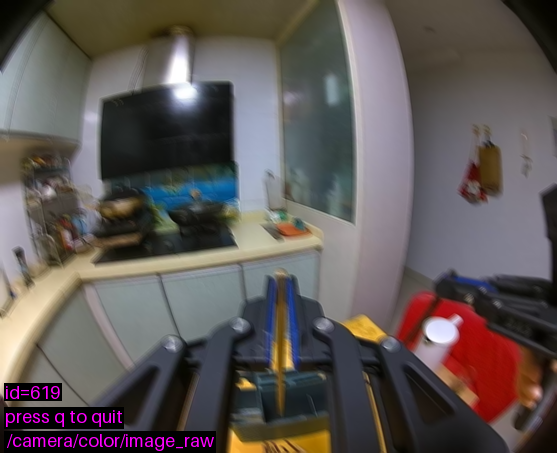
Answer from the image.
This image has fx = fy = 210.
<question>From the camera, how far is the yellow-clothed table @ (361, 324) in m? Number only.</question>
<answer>0.576</answer>
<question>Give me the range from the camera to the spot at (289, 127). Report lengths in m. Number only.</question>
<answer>1.219</answer>
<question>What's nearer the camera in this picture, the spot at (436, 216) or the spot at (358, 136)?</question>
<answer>spot at (358, 136)</answer>
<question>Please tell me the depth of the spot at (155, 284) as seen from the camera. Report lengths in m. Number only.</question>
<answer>0.797</answer>
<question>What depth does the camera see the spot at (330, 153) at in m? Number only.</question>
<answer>0.858</answer>
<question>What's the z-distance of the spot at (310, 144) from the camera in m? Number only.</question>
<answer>1.017</answer>
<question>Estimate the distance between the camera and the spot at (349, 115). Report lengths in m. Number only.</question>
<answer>0.682</answer>
